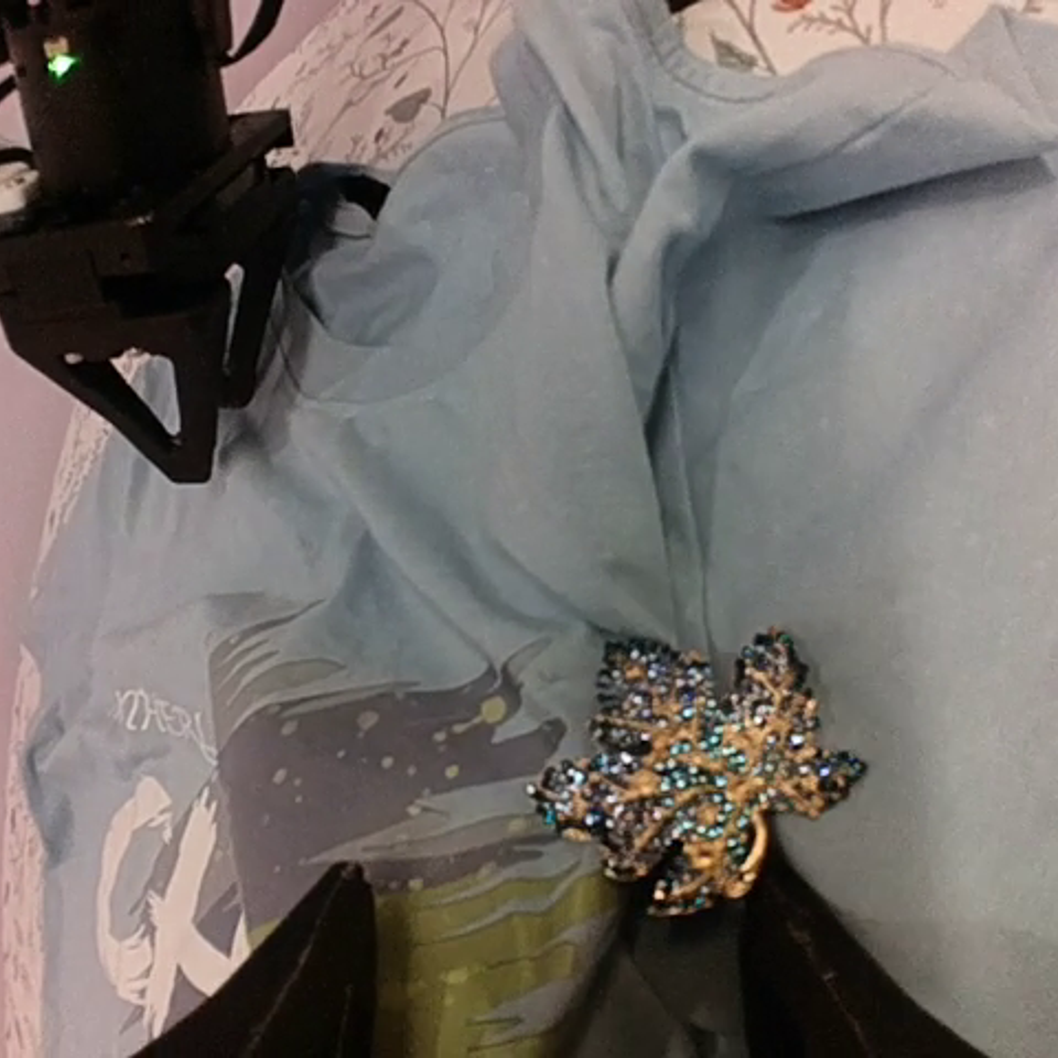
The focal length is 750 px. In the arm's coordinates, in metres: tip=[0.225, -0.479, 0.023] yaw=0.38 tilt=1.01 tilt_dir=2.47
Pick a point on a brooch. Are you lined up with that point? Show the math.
Brooch: pixel (688, 770)
Where the gripper would land if lowered straight down: (559, 899)
Error right in the image ≈ 0.017 m
Error up in the image ≈ 0.018 m
Image right, in the arm's axes = (cos(yaw), sin(yaw)) = (cos(0.38), sin(0.38)) = (0.929, 0.371)
Image up, in the arm's axes = (-sin(yaw), cos(yaw)) = (-0.371, 0.929)
Move = error right * image right + error up * image up = 0.017 * (0.929, 0.371) + 0.018 * (-0.371, 0.929) = (0.009, 0.023) m
Goal = tip + move = (0.225, -0.479) + (0.009, 0.023) = (0.234, -0.456) m
Length of the move = sqrt(0.009^2 + 0.023^2) = 0.025 m
Lined up (within 0.02 m)? 0.025 >= 0.02, so no
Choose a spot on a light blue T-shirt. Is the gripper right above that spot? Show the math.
Light blue T-shirt: pixel (860, 351)
Where the gripper would land if lowered straight down: (559, 899)
Error right in the image ≈ 0.046 m
Error up in the image ≈ 0.077 m
Image right, in the arm's axes = (cos(yaw), sin(yaw)) = (cos(0.38), sin(0.38)) = (0.929, 0.371)
Image up, in the arm's axes = (-sin(yaw), cos(yaw)) = (-0.371, 0.929)
Move = error right * image right + error up * image up = 0.046 * (0.929, 0.371) + 0.077 * (-0.371, 0.929) = (0.014, 0.089) m
Goal = tip + move = (0.225, -0.479) + (0.014, 0.089) = (0.239, -0.390) m
Length of the move = sqrt(0.014^2 + 0.089^2) = 0.090 m
Lined up (within 0.02 m)? 0.090 >= 0.02, so no
